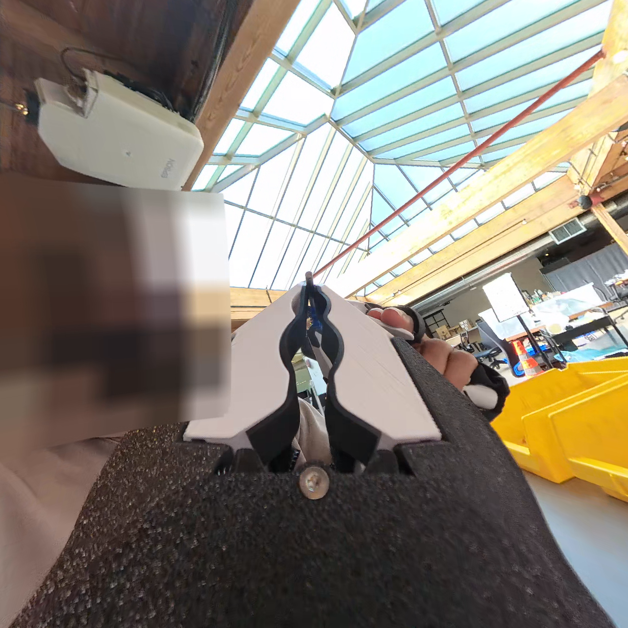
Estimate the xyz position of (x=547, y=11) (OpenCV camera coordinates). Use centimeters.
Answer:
(324.9, -419.9, 366.3)

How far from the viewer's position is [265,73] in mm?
3630

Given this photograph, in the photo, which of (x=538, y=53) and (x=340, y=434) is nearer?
(x=340, y=434)

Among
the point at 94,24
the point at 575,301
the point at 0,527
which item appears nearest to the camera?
the point at 0,527

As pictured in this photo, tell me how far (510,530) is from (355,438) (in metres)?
0.034

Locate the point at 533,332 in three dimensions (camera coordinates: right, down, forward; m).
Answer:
(1.878, 0.158, 2.257)

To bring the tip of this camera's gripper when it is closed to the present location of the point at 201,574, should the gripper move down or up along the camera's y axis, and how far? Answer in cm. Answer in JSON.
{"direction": "down", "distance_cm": 5.5}

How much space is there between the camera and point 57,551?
0.207m

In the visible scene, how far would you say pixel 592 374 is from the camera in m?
0.561

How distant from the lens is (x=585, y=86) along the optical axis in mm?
4565

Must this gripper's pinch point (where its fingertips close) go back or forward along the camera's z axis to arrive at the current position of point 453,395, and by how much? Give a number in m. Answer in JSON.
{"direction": "back", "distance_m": 0.078}

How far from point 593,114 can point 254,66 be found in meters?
5.175

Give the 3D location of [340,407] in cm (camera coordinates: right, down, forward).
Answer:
(0.7, 2.5, 7.1)

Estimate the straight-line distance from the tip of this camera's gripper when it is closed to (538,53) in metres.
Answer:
6.774

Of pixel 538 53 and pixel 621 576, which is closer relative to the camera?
pixel 621 576

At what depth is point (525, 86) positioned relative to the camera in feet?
15.391

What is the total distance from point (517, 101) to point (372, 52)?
3.020 m

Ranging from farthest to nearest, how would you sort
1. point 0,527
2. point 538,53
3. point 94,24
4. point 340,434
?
point 538,53
point 94,24
point 0,527
point 340,434

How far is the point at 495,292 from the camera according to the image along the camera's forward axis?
2.109 meters

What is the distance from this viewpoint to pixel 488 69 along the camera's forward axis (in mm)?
4434

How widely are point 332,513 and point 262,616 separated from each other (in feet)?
0.053

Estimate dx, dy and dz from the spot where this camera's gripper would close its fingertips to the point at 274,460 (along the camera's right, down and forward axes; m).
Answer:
(-0.054, 0.216, 0.210)

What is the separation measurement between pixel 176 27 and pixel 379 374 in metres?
2.751

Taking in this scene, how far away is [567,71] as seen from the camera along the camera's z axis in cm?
436.0

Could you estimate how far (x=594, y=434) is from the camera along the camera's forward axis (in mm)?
362

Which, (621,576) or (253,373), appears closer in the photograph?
(253,373)
